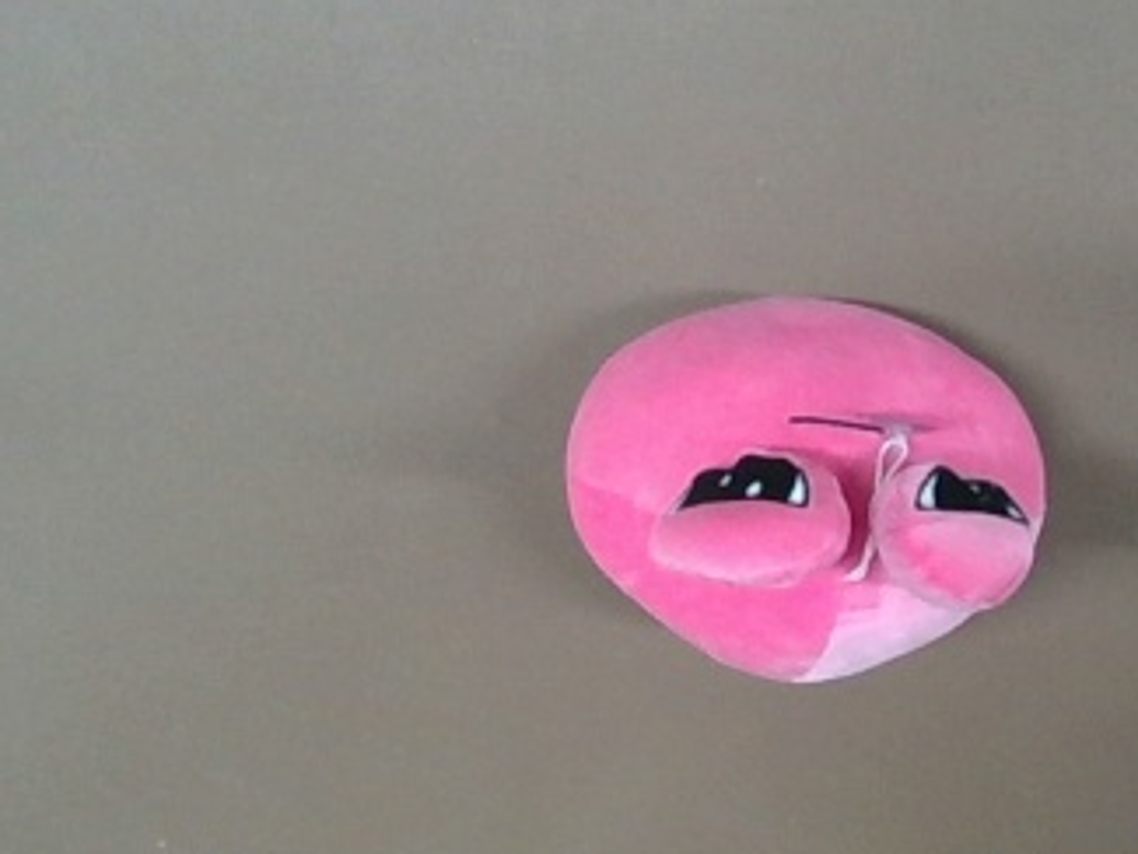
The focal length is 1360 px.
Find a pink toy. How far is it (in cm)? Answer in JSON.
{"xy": [807, 481], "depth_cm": 43.3}
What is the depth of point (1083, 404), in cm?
57.8
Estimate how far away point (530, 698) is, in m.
0.64
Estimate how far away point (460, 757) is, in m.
0.66
